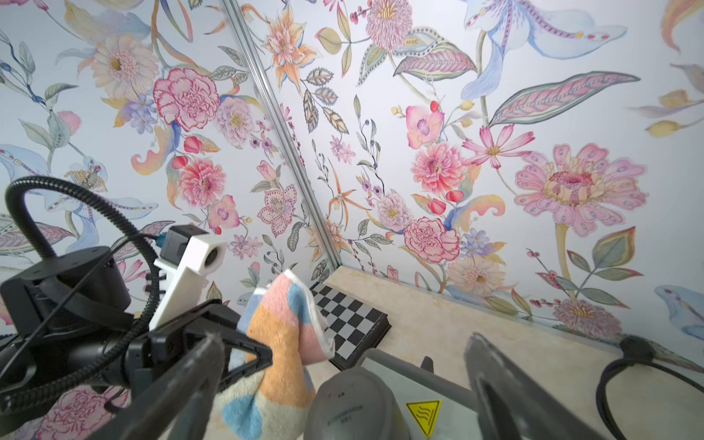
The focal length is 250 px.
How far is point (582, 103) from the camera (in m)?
0.342
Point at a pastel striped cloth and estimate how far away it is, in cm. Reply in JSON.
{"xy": [281, 335], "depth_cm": 22.2}
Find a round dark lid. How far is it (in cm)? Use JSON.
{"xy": [354, 404], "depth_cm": 18.0}
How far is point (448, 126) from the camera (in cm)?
47.7
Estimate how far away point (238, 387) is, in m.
0.213
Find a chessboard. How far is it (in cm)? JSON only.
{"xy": [351, 323], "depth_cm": 65.0}
